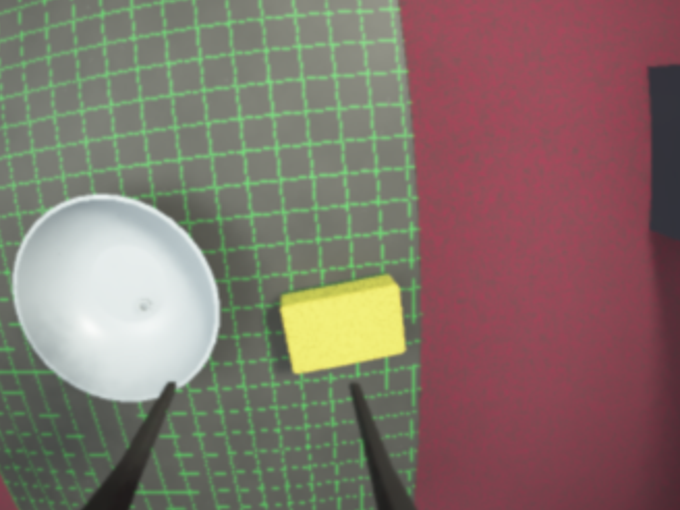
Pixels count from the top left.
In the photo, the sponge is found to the right of the gripper.
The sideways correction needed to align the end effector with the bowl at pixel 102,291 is 6.7 inches to the left.
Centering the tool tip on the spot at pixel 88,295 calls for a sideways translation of 7.3 inches to the left.
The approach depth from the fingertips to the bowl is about 10.3 inches.
